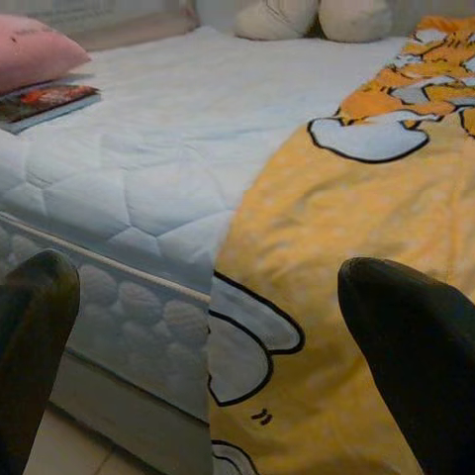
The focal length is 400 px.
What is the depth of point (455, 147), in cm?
42.0
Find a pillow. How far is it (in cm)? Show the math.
Position in the image: (347, 20)
Opposite edges: (320, 21), (391, 21)
Apparent size = 391 - 320 = 71 px
True size ≈ 18.9 cm
Depth = focal length · true size / apparent size = 400 · 18.9 / 71 = 106.5 cm
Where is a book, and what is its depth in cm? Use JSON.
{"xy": [15, 111], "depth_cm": 69.4}
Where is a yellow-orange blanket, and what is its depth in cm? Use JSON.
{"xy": [389, 178], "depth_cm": 39.4}
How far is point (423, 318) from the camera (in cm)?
7.2
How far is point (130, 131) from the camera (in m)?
0.606
